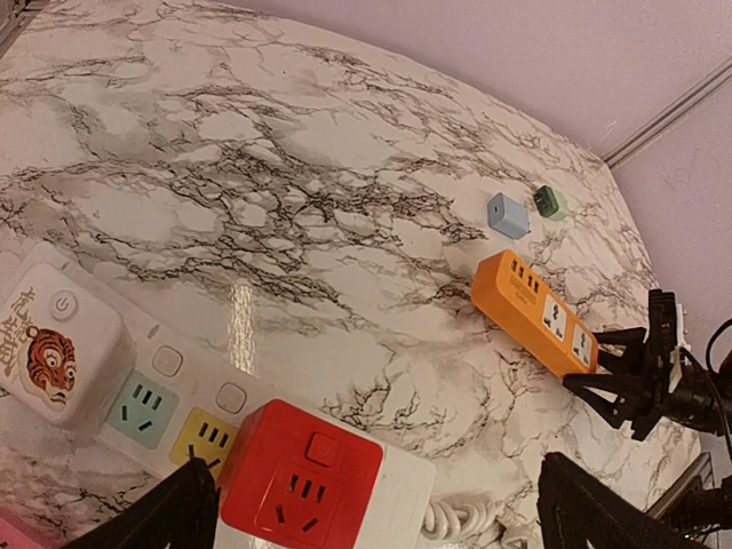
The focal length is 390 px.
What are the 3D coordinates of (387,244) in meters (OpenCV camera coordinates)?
(0.012, -0.034, 0.343)

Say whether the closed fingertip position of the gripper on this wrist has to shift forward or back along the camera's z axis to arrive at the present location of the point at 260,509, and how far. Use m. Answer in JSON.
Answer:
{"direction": "forward", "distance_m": 0.039}

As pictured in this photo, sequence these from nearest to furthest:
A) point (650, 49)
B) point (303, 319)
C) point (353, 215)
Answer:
point (303, 319) < point (353, 215) < point (650, 49)

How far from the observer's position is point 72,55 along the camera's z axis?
0.26 meters

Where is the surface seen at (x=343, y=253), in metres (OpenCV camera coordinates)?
(-0.024, -0.024, 0.316)

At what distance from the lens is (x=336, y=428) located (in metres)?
0.16

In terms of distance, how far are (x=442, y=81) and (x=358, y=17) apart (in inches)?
6.41

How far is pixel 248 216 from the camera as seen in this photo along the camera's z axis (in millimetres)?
287

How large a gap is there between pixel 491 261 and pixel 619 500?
266mm

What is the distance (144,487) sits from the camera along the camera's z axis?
0.583ft

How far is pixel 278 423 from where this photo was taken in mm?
152

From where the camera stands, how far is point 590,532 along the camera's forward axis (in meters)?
0.06

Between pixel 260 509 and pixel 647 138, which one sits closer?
pixel 260 509

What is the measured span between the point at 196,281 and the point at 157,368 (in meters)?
0.08

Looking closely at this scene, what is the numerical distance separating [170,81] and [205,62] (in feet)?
0.17

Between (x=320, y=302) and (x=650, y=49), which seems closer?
(x=320, y=302)

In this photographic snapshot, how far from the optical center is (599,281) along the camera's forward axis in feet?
1.71

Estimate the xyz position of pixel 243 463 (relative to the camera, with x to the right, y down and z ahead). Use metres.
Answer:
(-0.052, 0.073, 0.138)

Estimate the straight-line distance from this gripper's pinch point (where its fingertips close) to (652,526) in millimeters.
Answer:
68

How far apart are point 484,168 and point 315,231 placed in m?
0.28

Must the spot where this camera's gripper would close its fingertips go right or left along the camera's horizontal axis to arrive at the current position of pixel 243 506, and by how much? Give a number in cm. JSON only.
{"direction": "left", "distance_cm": 5.3}

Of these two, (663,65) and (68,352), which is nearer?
(68,352)

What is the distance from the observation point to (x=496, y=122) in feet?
1.86

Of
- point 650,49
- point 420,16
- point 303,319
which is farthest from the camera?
point 650,49

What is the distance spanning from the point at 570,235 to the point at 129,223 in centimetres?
55.3

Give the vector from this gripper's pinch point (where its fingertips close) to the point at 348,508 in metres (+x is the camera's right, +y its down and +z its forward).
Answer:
(-0.012, 0.044, 0.055)

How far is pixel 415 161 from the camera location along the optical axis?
41.4cm
